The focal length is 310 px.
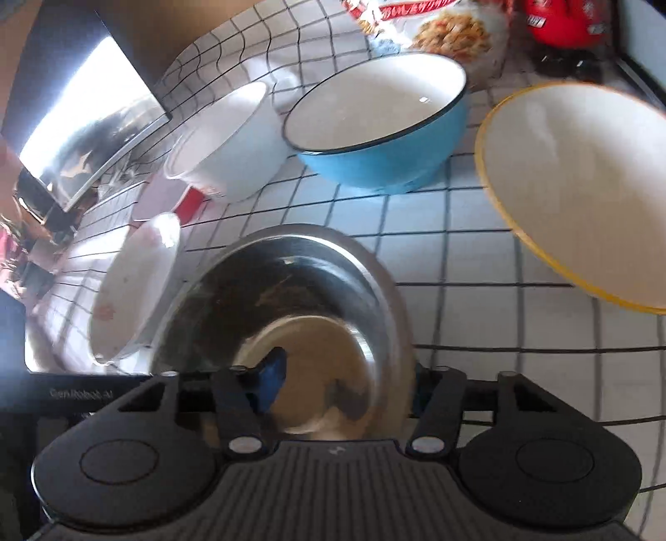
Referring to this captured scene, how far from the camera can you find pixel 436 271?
191 millimetres

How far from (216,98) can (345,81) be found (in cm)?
32.3

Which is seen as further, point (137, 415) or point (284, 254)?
point (284, 254)

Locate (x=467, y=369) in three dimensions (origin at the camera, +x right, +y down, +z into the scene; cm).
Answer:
(7.1, 4.8, 15.5)

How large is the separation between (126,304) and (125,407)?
13.57 inches

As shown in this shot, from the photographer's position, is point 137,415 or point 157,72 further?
point 157,72

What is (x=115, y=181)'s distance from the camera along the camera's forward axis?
0.619 m

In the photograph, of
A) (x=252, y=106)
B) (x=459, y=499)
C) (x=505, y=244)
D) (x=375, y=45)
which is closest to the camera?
(x=459, y=499)

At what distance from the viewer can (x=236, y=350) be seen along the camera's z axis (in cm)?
17.2

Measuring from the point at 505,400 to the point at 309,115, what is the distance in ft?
0.797

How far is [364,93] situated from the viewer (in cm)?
23.0

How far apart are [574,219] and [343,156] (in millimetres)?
159

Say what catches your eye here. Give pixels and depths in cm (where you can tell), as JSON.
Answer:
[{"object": "blue bowl", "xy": [378, 124], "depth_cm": 23.3}, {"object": "yellow-rimmed bowl", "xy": [583, 187], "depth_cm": 16.4}, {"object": "white cup-shaped bowl", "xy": [224, 141]}]

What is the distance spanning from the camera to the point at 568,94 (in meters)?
0.125

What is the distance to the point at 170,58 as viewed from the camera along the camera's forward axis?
401 millimetres

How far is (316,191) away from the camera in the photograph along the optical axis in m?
0.279

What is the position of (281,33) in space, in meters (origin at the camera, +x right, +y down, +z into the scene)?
(-0.083, -0.370, 0.350)

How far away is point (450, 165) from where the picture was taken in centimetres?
22.6
